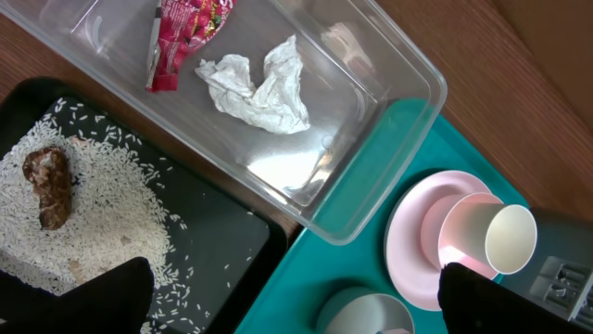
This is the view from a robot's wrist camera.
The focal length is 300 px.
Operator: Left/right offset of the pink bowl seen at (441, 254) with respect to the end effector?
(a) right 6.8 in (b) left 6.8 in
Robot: a
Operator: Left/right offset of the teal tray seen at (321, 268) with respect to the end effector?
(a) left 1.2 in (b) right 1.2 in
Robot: b
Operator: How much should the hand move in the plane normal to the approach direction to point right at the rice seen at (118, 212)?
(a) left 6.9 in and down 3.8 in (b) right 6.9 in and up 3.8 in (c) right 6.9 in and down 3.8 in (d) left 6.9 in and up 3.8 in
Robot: a
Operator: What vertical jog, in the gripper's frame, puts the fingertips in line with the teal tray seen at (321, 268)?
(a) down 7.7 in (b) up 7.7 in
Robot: a
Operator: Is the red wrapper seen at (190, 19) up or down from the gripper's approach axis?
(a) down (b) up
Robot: b
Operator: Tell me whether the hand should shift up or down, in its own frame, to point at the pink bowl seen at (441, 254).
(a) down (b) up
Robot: a
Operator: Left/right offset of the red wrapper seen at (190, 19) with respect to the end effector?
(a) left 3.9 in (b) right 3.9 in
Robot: a
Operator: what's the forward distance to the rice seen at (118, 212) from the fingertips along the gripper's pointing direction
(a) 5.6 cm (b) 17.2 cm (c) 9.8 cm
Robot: b
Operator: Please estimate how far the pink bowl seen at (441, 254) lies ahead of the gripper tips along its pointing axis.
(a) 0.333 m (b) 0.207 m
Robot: b
